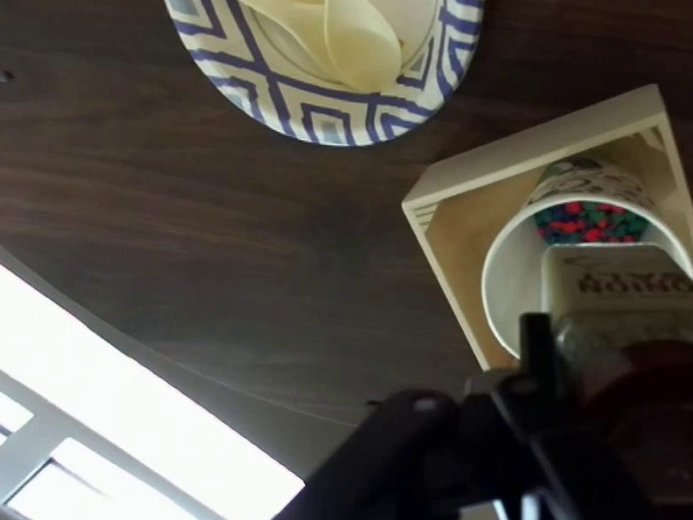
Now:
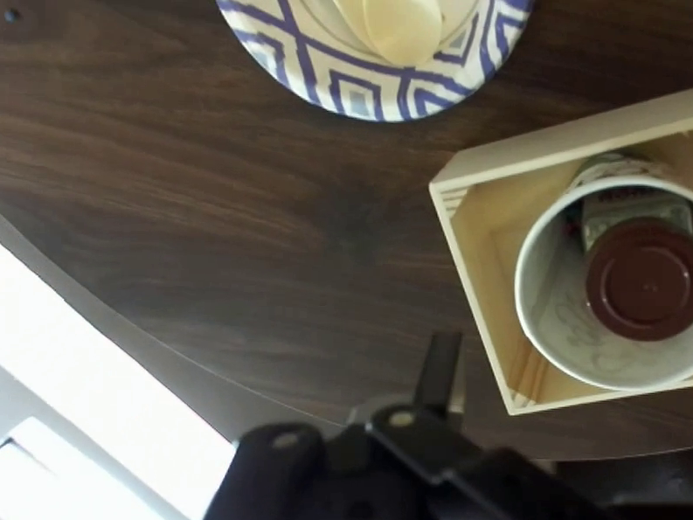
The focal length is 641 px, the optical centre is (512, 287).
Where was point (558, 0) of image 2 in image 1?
[508, 16]
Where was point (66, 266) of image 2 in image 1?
[82, 301]
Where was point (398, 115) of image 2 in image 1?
[368, 139]
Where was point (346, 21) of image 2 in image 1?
[311, 57]
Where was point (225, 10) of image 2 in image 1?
[199, 60]
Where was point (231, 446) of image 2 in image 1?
[260, 450]
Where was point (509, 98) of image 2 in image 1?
[472, 111]
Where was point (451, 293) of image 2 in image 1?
[439, 295]
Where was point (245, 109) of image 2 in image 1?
[228, 143]
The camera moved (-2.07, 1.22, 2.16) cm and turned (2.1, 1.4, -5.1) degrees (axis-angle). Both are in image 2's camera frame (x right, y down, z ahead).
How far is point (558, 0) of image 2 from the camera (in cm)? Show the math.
Same point in image 1: (508, 16)
Lens distortion: small
Without the rotation = (508, 16) rotated by (-2.1, -1.4, 5.1) degrees = (515, 43)
Shift in x = 515 − 558 = -43 px
Pixels from centre = 515 − 512 = 3 px
Depth = (focal length × move right − pixels from centre × move ahead) / shift = (641 × (-2.07) − 3 × 2.16) / (-43) = (-1326.87 − 6.48) / (-43) = -1333.35 / (-43) = 31.0 cm
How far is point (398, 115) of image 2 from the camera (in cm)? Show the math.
Same point in image 1: (368, 139)
Lens distortion: small
Without the rotation = (368, 139) rotated by (-2.1, -1.4, 5.1) degrees = (365, 150)
Shift in y = 150 − 115 = 35 px
Pixels from centre = 150 − 287 = -137 px
Depth = (focal length × move down − pixels from centre × move ahead) / shift = (641 × 1.22 − (-137) × 2.16) / 35 = (782.02 − (-295.92)) / 35 = 1077.94 / 35 = 30.8 cm
